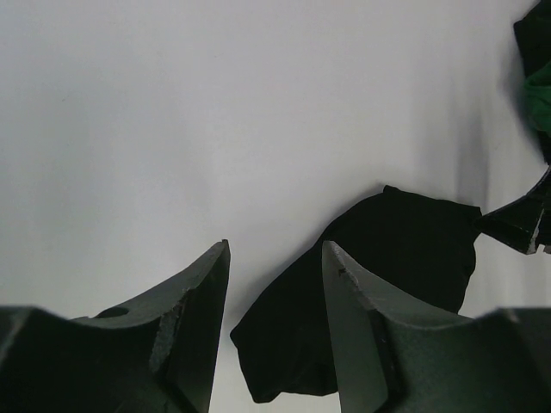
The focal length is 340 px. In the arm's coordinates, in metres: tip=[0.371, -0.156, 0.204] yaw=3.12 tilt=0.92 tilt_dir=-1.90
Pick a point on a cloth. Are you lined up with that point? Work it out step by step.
Cloth: at (411, 238)
Spot straight below the gripper: (204, 223)
Gap right in the picture ≈ 0.211 m
Gap up in the picture ≈ -0.019 m
Picture right, in the arm's axes = (cos(yaw), sin(yaw)) = (cos(3.12), sin(3.12)) = (-1.000, 0.022)
Picture up, in the arm's axes = (-sin(yaw), cos(yaw)) = (-0.022, -1.000)
Move = gap right · picture right + gap up · picture up = 0.211 · (-1.000, 0.022) + (-0.019) · (-0.022, -1.000) = (-0.211, 0.024) m
Target = tip + move = (0.371, -0.156) + (-0.211, 0.024) = (0.160, -0.132) m
Distance to move = √((-0.211)² + 0.024²) = 0.212 m
Lined up (within 0.02 m)? 0.212 ≥ 0.02, so no
